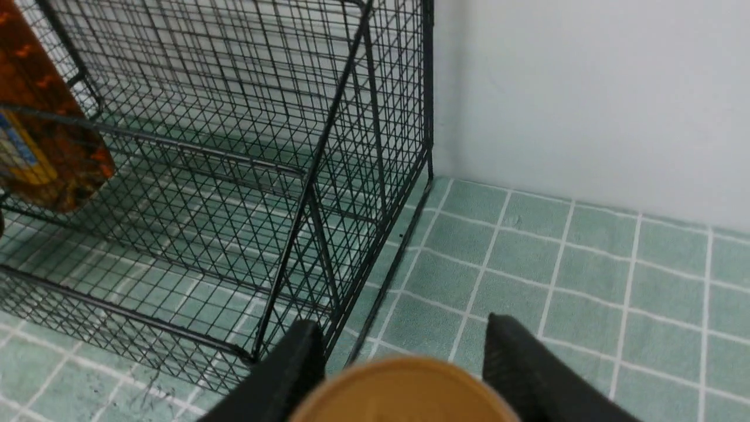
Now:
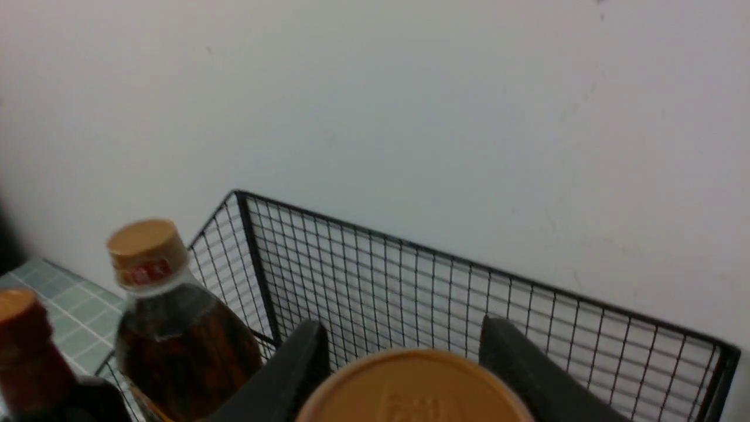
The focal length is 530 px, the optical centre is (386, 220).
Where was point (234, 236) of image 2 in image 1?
out of view
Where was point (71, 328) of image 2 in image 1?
out of view
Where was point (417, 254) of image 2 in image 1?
out of view
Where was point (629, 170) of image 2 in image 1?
out of view
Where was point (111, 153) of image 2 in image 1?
out of view
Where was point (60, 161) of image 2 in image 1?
out of view
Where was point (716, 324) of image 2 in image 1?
out of view
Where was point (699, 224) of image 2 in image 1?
out of view
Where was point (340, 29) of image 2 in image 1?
out of view
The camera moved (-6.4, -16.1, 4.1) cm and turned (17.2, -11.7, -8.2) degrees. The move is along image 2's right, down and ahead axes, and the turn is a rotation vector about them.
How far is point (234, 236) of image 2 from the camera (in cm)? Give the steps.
Match in image 1: out of view, so can't triangulate
Depth by eye ≈ 51.6 cm
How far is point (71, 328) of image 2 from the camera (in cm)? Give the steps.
Match in image 1: out of view, so can't triangulate
Depth by eye ≈ 74.2 cm
